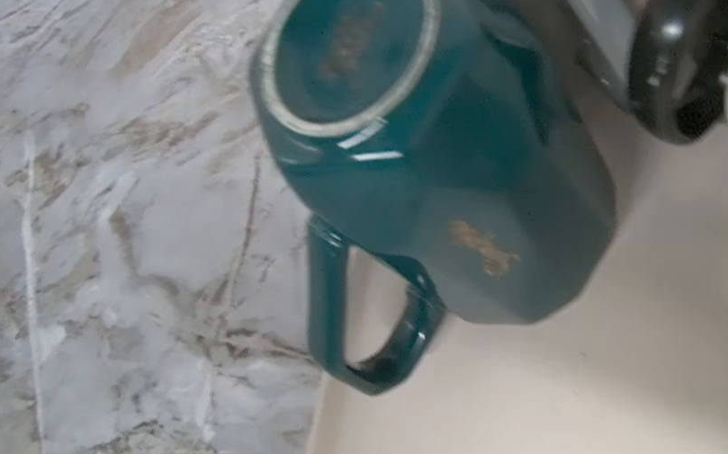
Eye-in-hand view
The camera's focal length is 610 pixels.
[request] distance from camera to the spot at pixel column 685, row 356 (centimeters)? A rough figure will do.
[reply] 18 centimeters
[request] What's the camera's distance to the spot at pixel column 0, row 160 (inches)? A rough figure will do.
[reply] 17 inches
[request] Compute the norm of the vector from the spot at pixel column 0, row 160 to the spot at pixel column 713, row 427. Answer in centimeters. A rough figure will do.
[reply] 43 centimeters
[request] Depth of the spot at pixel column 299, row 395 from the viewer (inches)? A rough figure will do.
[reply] 10 inches
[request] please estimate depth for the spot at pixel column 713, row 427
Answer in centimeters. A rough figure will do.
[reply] 17 centimeters
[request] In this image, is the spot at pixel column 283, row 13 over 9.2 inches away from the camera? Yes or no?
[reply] no
